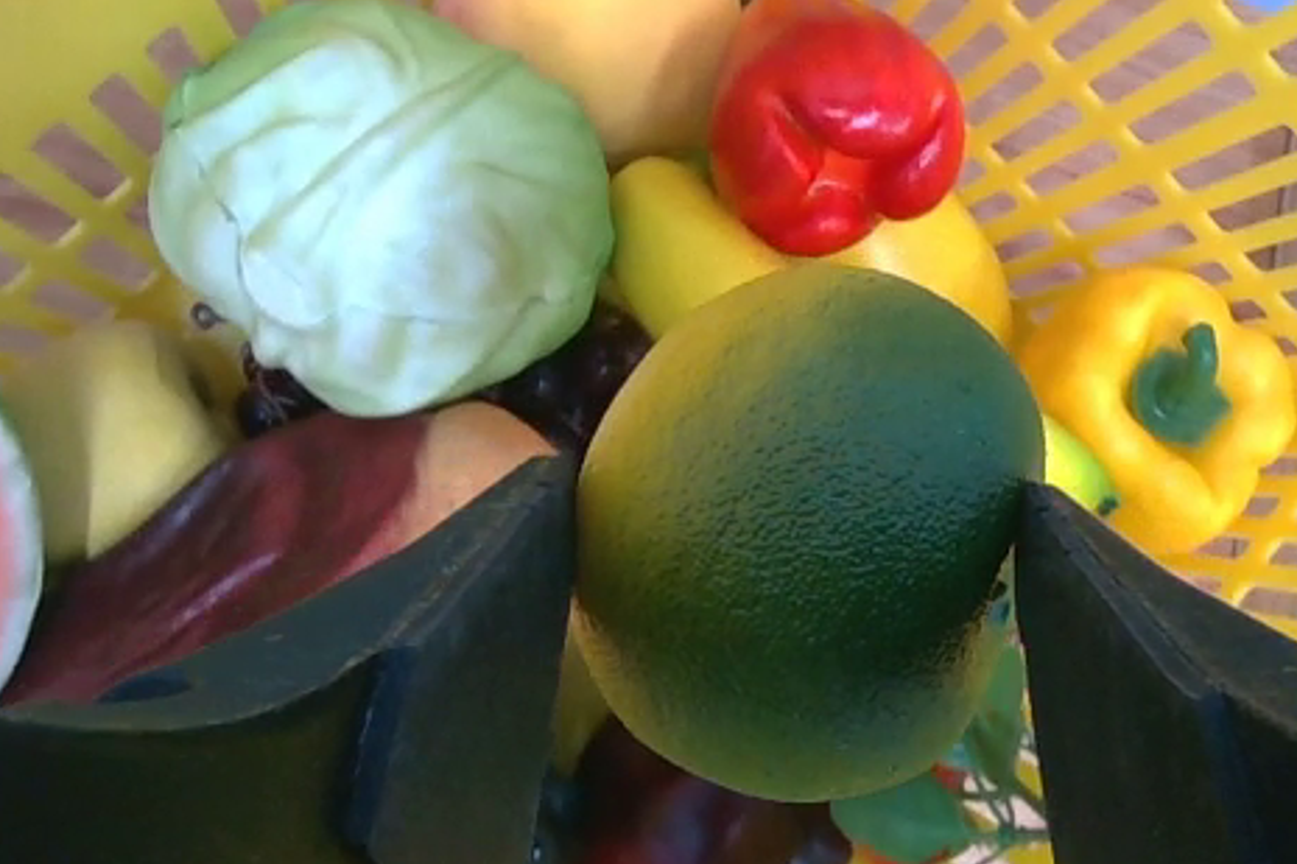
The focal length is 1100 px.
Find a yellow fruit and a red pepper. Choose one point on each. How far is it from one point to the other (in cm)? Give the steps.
Yellow fruit: at (118, 429), depth: about 25.7 cm
Red pepper: at (837, 116), depth: about 25.2 cm
Difference across the image: about 18.5 cm
Depth difference = 25.7 - 25.2 = 0.5 cm
Distance = sqrt(difference across the image^2 + depth difference^2) = sqrt(18.5^2 + 0.5^2) = 18.5 cm
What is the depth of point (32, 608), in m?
0.230
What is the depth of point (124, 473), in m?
0.255
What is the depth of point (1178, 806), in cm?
8.4
